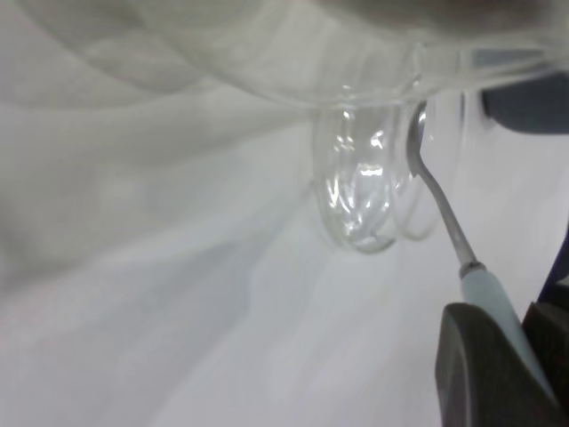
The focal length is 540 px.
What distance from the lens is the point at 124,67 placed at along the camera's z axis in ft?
0.374

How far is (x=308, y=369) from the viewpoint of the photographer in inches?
8.01

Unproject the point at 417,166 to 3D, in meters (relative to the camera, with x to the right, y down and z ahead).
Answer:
(0.061, -0.026, 0.263)

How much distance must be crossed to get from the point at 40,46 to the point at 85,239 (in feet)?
0.126

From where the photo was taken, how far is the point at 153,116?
0.403ft

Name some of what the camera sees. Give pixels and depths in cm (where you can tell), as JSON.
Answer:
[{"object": "handle", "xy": [488, 294]}, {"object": "lid", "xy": [359, 199], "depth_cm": 21.6}]

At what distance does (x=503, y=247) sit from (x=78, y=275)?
41.3 centimetres

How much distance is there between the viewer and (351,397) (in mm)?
240

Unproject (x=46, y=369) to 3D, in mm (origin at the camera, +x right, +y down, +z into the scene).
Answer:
(-50, 30, 112)

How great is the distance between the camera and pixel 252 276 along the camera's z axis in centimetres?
16.5

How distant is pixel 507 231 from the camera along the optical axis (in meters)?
0.463

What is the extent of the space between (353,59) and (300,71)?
0.111 ft

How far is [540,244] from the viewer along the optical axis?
2.089 ft

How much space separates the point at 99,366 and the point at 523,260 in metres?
0.509

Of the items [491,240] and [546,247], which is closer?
[491,240]

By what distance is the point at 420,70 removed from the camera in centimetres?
25.0

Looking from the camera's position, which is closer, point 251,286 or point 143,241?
point 143,241

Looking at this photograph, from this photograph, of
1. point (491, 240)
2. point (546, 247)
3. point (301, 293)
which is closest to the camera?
point (301, 293)
